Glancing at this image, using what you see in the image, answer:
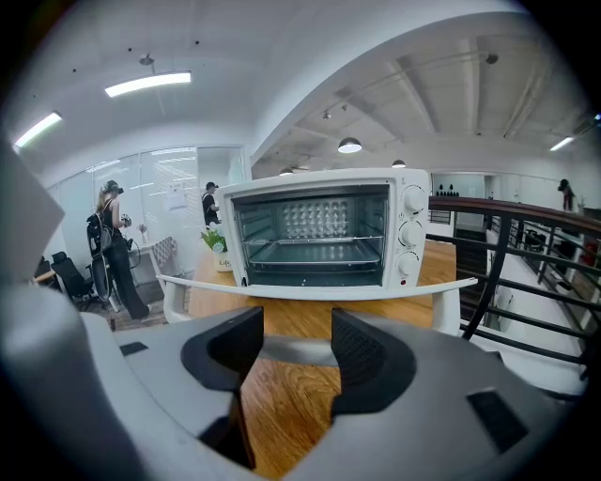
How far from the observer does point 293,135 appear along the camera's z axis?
4.115 m

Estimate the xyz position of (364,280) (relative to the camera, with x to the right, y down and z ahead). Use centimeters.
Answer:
(14.9, 9.7, 30.7)

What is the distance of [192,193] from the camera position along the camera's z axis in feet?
7.742

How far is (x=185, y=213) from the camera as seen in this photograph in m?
2.331

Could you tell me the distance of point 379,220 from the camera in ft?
0.925

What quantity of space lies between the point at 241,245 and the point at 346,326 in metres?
0.297

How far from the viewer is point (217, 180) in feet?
9.429

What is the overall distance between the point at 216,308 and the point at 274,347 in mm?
312

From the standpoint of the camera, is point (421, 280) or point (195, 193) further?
point (195, 193)

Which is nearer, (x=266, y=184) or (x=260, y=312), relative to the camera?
(x=260, y=312)

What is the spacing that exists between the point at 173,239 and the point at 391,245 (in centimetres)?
330.6

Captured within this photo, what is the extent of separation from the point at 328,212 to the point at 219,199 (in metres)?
0.341

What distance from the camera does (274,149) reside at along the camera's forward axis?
177.63 inches

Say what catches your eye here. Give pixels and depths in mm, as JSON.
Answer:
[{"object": "handle", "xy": [310, 292], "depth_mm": 303}, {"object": "oven", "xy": [324, 230], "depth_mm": 513}]

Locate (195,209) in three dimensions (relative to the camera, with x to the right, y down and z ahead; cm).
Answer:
(-211.3, -59.9, 245.6)

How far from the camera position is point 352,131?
402.6 cm

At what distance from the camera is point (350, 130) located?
154.67 inches

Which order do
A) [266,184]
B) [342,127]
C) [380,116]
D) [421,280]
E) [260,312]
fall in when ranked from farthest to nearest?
[342,127] → [380,116] → [421,280] → [266,184] → [260,312]
